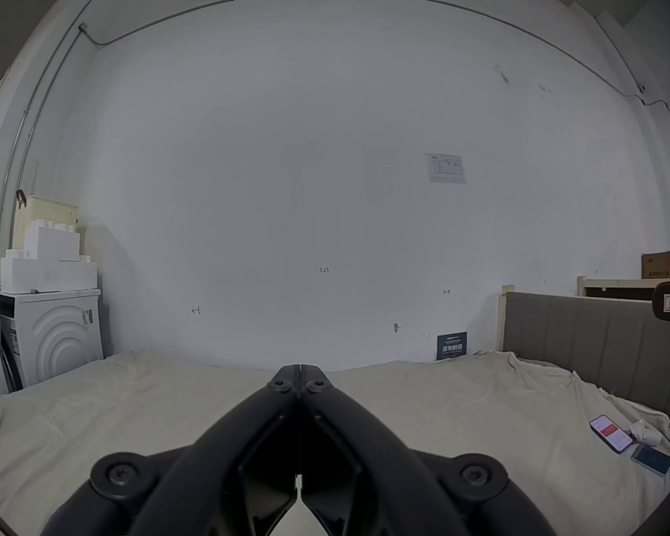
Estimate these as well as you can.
Input: Quick one: depth of point column 358, row 68?
Output: 4.0 ft.
Input: Which is closer: point column 86, row 166, point column 488, row 420?
Output: Point column 488, row 420.
Input: Using depth, how far is point column 378, row 93 from point column 488, row 420?
Output: 5.1 ft.
Input: Estimate how far from the lens point column 378, row 93 is.
Output: 4.0 ft.
Input: camera to point column 198, row 63 distance pls
Output: 3.8 ft.
Input: Tell me how far it is between point column 86, row 166 and point column 198, row 63.
Output: 3.5 ft.
Input: Guess how far point column 473, row 297 is from the lens.
Output: 4.1 ft.
Input: Is point column 428, row 202 nearer than 8 ft to the camera or not? True or false?
Output: True.
